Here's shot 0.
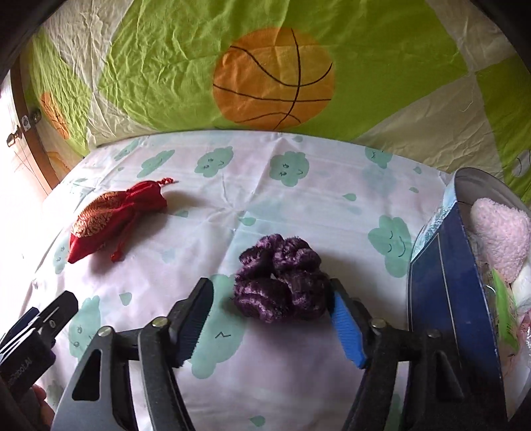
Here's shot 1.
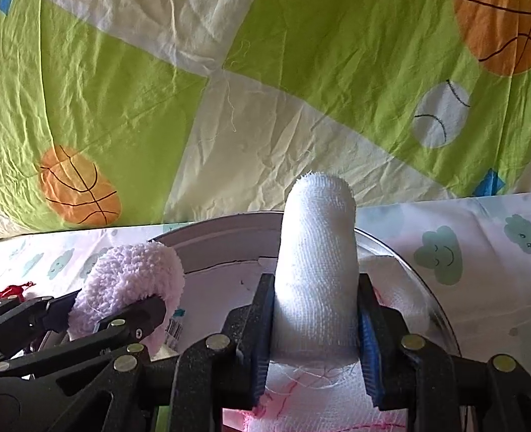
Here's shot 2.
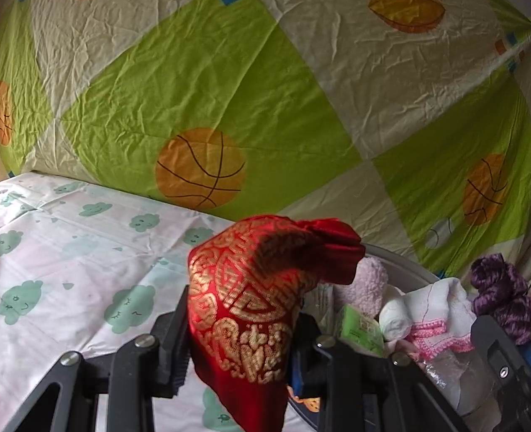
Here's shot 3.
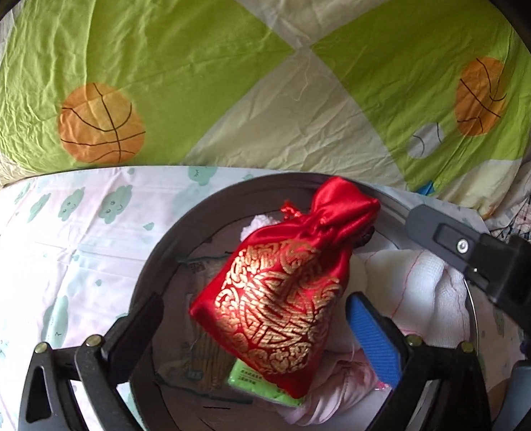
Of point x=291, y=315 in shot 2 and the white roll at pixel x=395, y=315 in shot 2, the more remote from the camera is the white roll at pixel x=395, y=315 in shot 2.
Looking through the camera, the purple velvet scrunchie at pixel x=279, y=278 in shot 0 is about 108 millimetres away.
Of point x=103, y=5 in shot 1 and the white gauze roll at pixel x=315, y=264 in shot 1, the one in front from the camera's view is the white gauze roll at pixel x=315, y=264 in shot 1.
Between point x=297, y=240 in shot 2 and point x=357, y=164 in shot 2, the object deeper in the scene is point x=357, y=164 in shot 2.
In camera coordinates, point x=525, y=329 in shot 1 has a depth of 152 millimetres.
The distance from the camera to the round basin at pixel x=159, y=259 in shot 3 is 128 millimetres.
